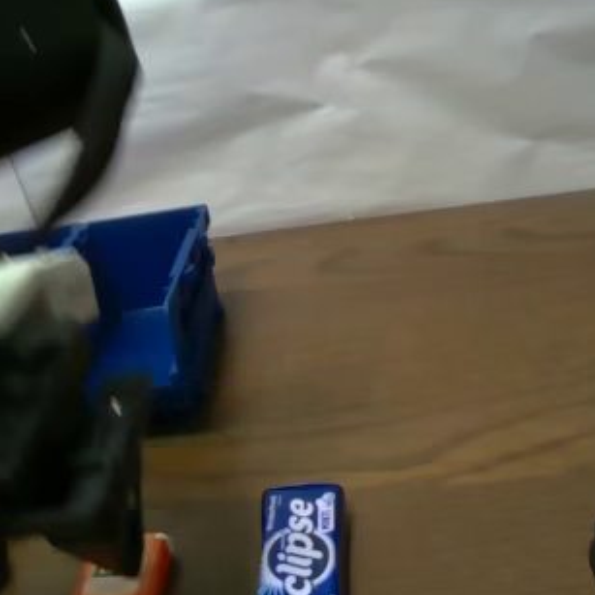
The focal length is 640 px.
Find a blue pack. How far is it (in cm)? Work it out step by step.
Location: (301, 592)
Edges: (260, 566), (345, 566)
Apparent span = 345 − 260 = 85 px
Real span ≈ 3.5 cm
Distance = focal length × real span / apparent span = 640 × 3.5 / 85 = 26.4 cm
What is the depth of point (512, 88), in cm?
54.8
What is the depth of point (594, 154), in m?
0.582
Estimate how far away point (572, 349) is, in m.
0.398
